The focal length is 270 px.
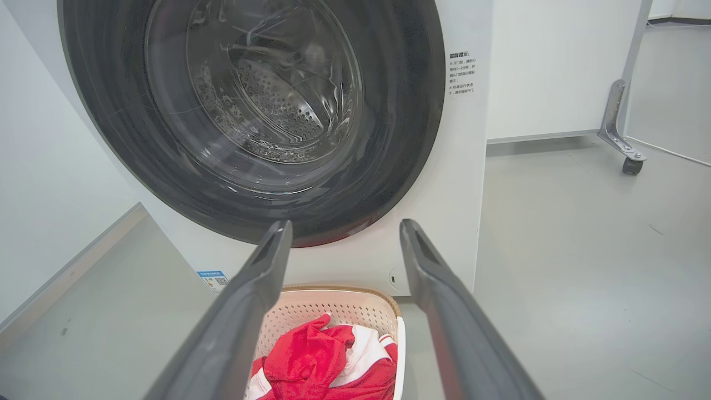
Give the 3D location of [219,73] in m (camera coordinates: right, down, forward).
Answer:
(-0.205, -0.223, 0.406)

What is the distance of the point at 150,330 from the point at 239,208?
0.562 m

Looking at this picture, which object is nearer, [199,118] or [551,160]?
[199,118]

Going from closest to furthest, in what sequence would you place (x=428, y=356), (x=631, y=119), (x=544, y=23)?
1. (x=428, y=356)
2. (x=544, y=23)
3. (x=631, y=119)

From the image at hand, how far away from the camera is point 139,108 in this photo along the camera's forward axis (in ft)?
1.308

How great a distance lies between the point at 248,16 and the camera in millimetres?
352

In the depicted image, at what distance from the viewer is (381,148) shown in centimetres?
39.6

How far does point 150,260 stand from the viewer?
3.387 ft

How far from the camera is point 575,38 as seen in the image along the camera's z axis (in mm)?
772

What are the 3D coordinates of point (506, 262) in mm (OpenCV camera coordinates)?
(365, 98, 659)

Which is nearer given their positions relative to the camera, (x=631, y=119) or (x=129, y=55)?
(x=129, y=55)

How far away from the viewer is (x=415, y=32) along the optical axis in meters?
0.305

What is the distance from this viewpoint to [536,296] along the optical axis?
57.0 cm

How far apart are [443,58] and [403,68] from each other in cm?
4.7

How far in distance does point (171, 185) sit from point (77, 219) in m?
0.915

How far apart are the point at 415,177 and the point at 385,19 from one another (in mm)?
198

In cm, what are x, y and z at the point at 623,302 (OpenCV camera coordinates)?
(52.3, 15.8, 51.6)

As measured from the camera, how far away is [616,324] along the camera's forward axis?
0.486 metres

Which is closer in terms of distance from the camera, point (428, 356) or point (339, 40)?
point (339, 40)

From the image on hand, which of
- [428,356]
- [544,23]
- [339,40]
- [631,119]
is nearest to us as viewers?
[339,40]

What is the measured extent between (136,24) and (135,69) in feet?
0.193

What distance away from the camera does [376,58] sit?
1.097 feet

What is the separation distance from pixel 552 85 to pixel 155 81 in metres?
1.054
